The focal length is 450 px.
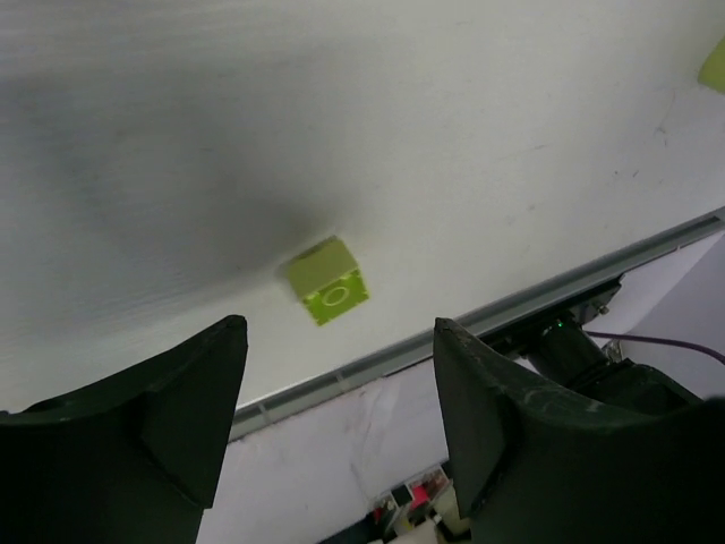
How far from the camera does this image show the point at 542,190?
10.82 inches

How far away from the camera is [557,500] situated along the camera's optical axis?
0.197ft

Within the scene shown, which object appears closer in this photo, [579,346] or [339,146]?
[339,146]

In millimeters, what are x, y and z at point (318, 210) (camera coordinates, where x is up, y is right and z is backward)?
(29, -15, -197)

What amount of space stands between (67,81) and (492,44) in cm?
14.9

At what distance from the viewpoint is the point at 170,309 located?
7.87 inches

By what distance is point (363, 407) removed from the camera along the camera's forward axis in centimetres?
39.3

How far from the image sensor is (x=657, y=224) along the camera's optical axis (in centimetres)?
42.5

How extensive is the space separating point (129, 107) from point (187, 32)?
0.091 feet

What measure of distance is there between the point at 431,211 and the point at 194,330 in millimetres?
135

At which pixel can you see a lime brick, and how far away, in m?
[326, 285], 0.203 m

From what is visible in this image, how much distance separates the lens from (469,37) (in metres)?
0.167

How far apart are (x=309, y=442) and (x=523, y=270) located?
0.780 feet

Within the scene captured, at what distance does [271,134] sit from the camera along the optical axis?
0.520 ft

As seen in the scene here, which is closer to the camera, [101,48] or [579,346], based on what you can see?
[101,48]

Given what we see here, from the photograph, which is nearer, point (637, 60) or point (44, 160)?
point (44, 160)

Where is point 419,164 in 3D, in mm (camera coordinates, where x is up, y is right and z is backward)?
(52, 31, -206)

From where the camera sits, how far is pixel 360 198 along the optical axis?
0.672ft
